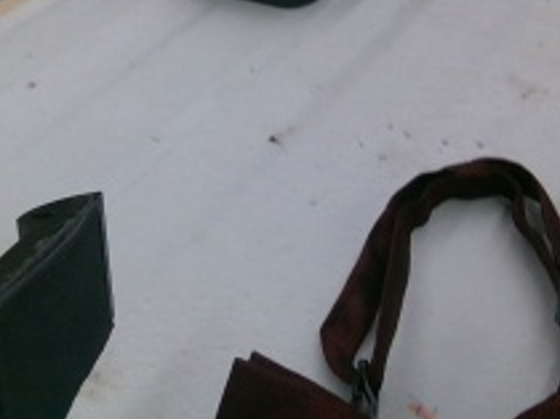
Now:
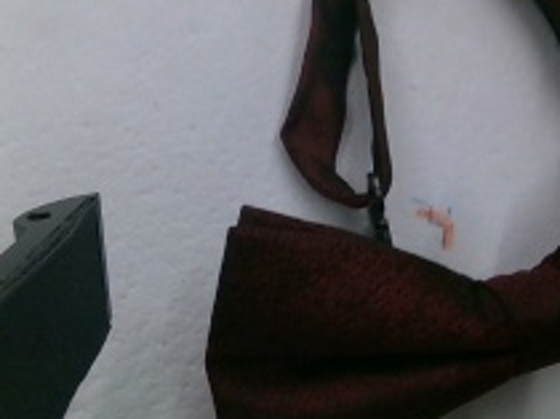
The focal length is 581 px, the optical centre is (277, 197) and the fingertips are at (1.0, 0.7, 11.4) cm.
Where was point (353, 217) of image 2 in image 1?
[344, 389]
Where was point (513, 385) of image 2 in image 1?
out of view
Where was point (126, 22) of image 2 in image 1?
[246, 240]
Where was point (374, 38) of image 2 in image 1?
[404, 273]
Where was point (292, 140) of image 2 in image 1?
[326, 332]
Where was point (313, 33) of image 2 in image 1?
[360, 263]
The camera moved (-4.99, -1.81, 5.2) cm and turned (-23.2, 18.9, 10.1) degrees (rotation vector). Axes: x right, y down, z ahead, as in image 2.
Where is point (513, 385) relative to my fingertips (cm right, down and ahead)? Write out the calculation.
In image 1: out of view, so can't triangulate
Depth by eye ≈ 12.5 cm
Right of the camera = (x − centre x) × depth ÷ focal length = (513 − 277) × 12.5 ÷ 581 = 5.1 cm
Down from the camera = (y − centre y) × depth ÷ focal length = (385 − 197) × 12.5 ÷ 581 = 4.0 cm
Offset = (right, down, depth) − fingertips = (5.1, 4.0, 12.5) − (1.0, 0.7, 11.4) = (4.1, 3.3, 1.1) cm
Between the fingers? no
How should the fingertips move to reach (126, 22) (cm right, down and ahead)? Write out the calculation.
In image 1: (246, 240)
Lens distortion: small
Corrected for the turn = (246, 240) rotated by (23.2, -18.9, -10.1) degrees = (20, 15)
Parallax in x = 20 − 126 = -106 px
Pixels from centre = 20 − 277 = -257 px
Depth = (focal length × move right − pixels from centre × move ahead) ÷ parallax = (581 × (-4.99) − (-257) × 5.2) ÷ (-106) = (-2899.19 − (-1336.4)) ÷ (-106) = -1562.79 ÷ (-106) = 14.7 cm
Right of the camera = (x − centre x) × depth ÷ focal length = (126 − 277) × 14.7 ÷ 581 = -3.8 cm
Down from the camera = (y − centre y) × depth ÷ focal length = (22 − 197) × 14.7 ÷ 581 = -4.4 cm
Offset = (right, down, depth) − fingertips = (-3.8, -4.4, 14.7) − (1.0, 0.7, 11.4) = (-4.8, -5.1, 3.3) cm
Between the fingers? no
